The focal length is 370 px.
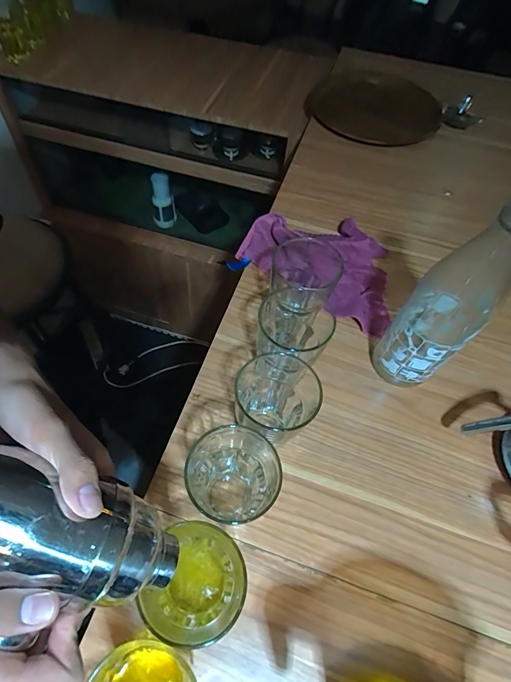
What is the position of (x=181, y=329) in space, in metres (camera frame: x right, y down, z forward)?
(-0.350, -0.046, 1.706)

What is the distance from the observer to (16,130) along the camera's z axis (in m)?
1.12

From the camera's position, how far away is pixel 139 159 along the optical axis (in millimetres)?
1094

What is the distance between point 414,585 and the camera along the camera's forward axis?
40.7cm

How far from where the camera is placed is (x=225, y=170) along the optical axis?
109.0cm

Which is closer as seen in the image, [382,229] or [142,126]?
[382,229]

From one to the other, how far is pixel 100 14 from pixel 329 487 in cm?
161.2

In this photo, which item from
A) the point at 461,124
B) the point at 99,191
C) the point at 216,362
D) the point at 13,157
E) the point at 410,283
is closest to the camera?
the point at 216,362

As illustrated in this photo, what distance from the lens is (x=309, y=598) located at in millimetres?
388

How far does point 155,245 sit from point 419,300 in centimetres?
106.2

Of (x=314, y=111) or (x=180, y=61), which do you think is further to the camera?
(x=180, y=61)

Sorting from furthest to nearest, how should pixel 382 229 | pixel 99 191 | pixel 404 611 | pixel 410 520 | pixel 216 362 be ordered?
pixel 99 191 → pixel 382 229 → pixel 216 362 → pixel 410 520 → pixel 404 611

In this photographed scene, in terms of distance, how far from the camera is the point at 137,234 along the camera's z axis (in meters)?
1.34

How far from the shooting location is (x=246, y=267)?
0.64 meters

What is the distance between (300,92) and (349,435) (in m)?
0.81

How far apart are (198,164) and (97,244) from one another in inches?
19.89

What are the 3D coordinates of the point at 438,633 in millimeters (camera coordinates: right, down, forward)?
(189, 308, 385)

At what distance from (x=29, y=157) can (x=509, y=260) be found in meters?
1.36

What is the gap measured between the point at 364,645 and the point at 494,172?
2.678ft

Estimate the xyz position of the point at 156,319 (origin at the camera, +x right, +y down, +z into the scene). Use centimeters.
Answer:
(-46.7, -9.0, 171.2)

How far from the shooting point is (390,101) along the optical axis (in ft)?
3.21

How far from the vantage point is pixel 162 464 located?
1.469 feet

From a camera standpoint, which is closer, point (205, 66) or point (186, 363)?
point (205, 66)
